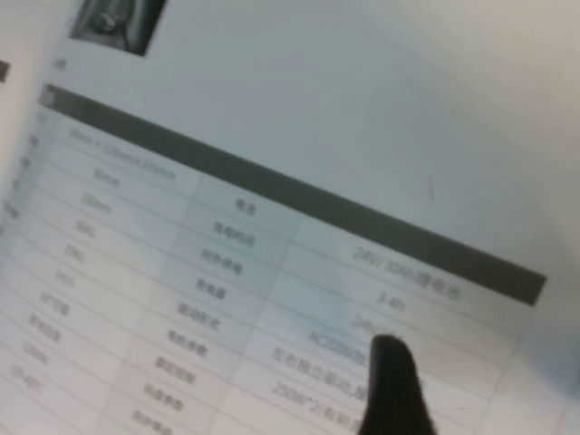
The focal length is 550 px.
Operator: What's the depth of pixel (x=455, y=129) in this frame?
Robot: The camera is 14.5 cm from pixel (x=455, y=129).
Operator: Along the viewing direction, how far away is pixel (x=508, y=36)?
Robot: I'd estimate 14.7 cm.
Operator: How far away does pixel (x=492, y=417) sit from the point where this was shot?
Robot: I'd estimate 13.6 cm.
